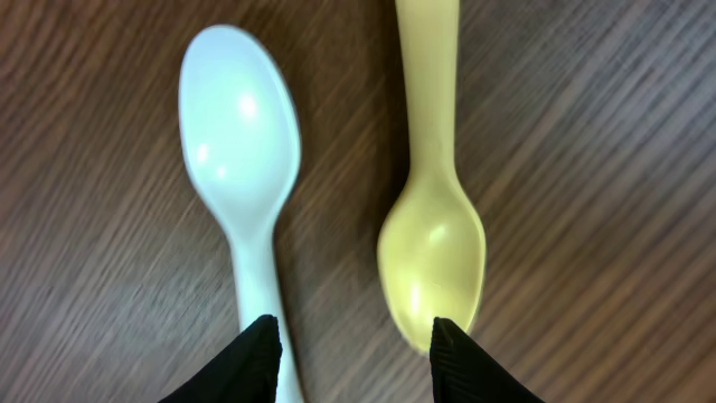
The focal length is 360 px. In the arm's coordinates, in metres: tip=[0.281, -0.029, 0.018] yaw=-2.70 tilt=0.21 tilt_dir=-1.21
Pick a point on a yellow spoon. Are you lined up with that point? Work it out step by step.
Yellow spoon: pixel (434, 246)
Going straight down, the gripper lands at: (353, 287)
Gap right in the picture ≈ 0.024 m
Gap up in the picture ≈ 0.018 m
Picture right, in the arm's axes = (cos(yaw), sin(yaw)) = (cos(-2.70), sin(-2.70)) = (-0.904, -0.427)
Picture up, in the arm's axes = (-sin(yaw), cos(yaw)) = (0.427, -0.904)
Move = gap right × picture right + gap up × picture up = 0.024 × (-0.904, -0.427) + 0.018 × (0.427, -0.904) = (-0.014, -0.027) m
Target = tip + move = (0.281, -0.029) + (-0.014, -0.027) = (0.267, -0.056) m
Length of the move = √((-0.014)² + (-0.027)²) = 0.030 m
Lined up (within 0.02 m)? 0.030 ≥ 0.02, so no
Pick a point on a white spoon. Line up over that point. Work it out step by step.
White spoon: pixel (242, 133)
Going straight down, the gripper lands at: (353, 287)
Gap right in the picture ≈ -0.031 m
Gap up in the picture ≈ 0.050 m
Picture right, in the arm's axes = (cos(yaw), sin(yaw)) = (cos(-2.70), sin(-2.70)) = (-0.904, -0.427)
Picture up, in the arm's axes = (-sin(yaw), cos(yaw)) = (0.427, -0.904)
Move = gap right × picture right + gap up × picture up = -0.031 × (-0.904, -0.427) + 0.050 × (0.427, -0.904) = (0.049, -0.032) m
Target = tip + move = (0.281, -0.029) + (0.049, -0.032) = (0.330, -0.061) m
Length of the move = √(0.049² + (-0.032)²) = 0.059 m
Lined up already (within 0.02 m)? 0.059 ≥ 0.02, so no
